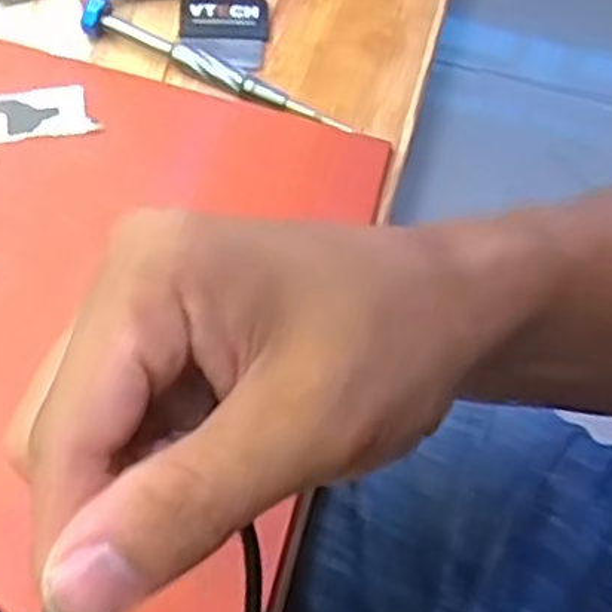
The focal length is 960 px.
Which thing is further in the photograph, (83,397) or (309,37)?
(309,37)

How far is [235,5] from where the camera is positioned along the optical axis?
0.417 m

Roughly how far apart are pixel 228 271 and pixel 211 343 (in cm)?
1.6

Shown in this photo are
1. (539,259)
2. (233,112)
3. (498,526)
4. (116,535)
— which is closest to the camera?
(116,535)

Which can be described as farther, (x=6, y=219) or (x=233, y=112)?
(x=233, y=112)

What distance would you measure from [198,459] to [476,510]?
1.073 ft

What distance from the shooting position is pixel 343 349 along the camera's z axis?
0.201 m

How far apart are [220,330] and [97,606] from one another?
59mm

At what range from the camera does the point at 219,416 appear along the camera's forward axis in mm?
198

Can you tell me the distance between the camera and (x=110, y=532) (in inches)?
7.46

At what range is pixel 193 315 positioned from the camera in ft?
0.653

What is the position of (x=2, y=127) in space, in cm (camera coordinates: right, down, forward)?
(-12.3, -7.2, 37.1)

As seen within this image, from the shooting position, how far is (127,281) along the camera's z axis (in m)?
0.196

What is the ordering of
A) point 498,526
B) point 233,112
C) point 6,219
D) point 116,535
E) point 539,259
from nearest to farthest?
point 116,535, point 539,259, point 6,219, point 233,112, point 498,526

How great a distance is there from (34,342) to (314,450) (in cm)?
16.5

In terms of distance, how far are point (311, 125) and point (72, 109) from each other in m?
0.098

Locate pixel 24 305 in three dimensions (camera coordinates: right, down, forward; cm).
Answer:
(-10.1, 0.0, 33.7)

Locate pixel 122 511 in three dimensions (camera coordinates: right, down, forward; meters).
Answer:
(-0.036, 0.040, 0.190)

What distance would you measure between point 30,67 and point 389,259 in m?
0.231

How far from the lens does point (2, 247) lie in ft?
1.138

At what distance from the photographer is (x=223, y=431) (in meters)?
0.195

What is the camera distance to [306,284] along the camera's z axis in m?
0.206

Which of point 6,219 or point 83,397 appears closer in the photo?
point 83,397
